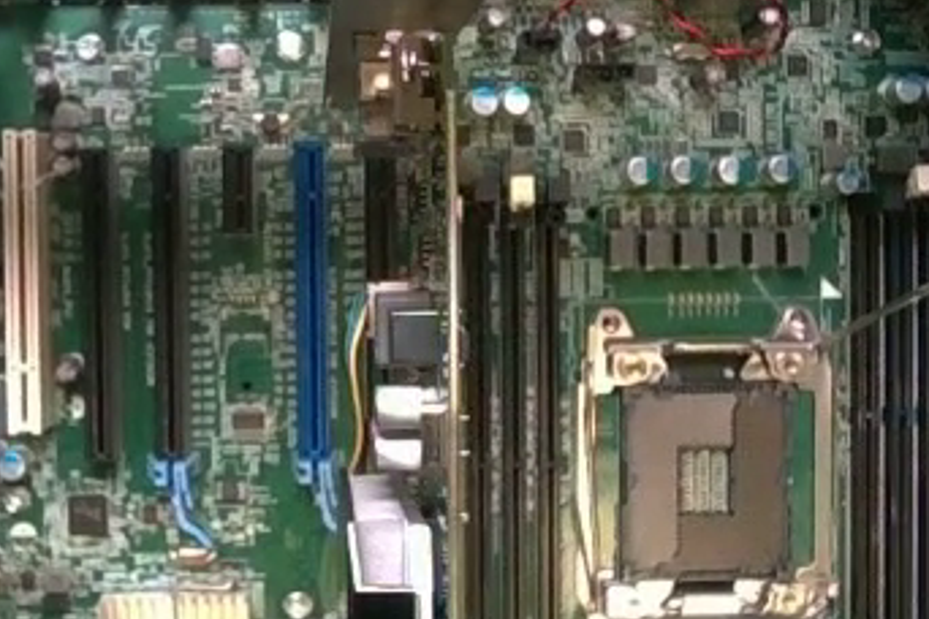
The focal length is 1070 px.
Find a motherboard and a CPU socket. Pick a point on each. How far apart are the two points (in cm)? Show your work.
Motherboard: at (226, 411), depth ≈ 31.5 cm
CPU socket: at (702, 462), depth ≈ 31.5 cm
Offset across the image ≈ 14.1 cm
Depth offset = 31.5 − 31.5 = 0.0 cm
Total distance = √(offset across the image² + depth offset²) = √(14.1² + 0.0²) = 14.1 cm
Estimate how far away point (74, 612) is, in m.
0.315
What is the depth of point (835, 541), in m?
0.316
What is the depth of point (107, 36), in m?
0.314
